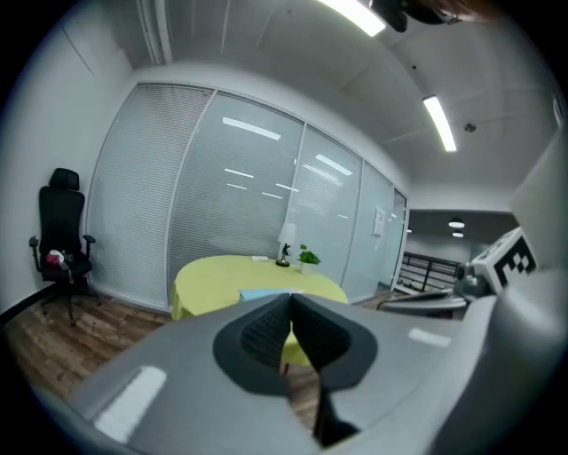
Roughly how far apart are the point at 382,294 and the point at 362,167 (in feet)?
8.672

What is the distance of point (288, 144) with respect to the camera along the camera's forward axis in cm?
135.2

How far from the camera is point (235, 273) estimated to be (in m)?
0.772

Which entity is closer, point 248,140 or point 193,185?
point 193,185

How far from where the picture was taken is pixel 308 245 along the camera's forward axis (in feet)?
5.014

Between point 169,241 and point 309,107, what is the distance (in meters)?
2.219

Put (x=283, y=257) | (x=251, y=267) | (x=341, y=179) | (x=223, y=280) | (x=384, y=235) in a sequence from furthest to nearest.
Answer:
(x=384, y=235) → (x=341, y=179) → (x=283, y=257) → (x=251, y=267) → (x=223, y=280)

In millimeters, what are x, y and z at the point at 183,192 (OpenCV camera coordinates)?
(-917, -312, 996)

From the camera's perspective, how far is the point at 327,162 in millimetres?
1567

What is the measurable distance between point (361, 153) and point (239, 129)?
184.2cm

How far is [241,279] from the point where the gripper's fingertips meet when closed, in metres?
0.693

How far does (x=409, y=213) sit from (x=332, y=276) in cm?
293.4

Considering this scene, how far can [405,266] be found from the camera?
2.724 m

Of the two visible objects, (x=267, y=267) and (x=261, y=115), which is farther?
(x=261, y=115)

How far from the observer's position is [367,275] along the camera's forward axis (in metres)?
2.105

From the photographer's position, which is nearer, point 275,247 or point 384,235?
point 275,247

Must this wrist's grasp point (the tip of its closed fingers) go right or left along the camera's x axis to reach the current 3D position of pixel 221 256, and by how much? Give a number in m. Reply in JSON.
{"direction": "left", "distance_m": 0.546}

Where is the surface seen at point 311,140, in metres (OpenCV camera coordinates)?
(0.310, -1.062, 1.457)

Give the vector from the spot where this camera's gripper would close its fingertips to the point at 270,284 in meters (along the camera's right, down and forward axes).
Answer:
(-0.100, 0.268, 0.602)

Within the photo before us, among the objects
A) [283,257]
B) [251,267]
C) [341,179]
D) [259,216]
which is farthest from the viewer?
[341,179]

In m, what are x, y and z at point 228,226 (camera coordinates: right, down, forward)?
(-0.540, -0.013, 1.186)

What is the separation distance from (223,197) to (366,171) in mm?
2119

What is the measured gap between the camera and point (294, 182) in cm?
140.0

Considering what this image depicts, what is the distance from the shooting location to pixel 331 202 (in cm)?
162.1

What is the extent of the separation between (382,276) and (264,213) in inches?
107.95

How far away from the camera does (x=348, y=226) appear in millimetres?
1775

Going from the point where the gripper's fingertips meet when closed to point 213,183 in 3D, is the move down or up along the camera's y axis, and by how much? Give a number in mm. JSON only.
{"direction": "up", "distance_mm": 454}
